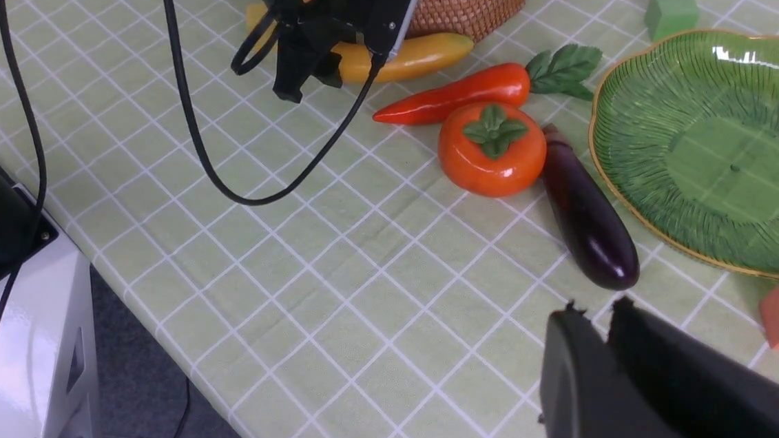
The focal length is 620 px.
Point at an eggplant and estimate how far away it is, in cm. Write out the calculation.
Pixel: (586, 215)
Endpoints: (547, 143), (624, 289)
Apparent span = sqrt((624 - 547)**2 + (289 - 143)**2) = 165 px
True span ~ 13.7 cm
Distance from the camera = focal length * true span / apparent span = 620 * 13.7 / 165 = 51.5 cm
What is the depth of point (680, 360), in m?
0.090
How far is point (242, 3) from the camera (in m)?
0.725
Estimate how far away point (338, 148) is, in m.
0.589
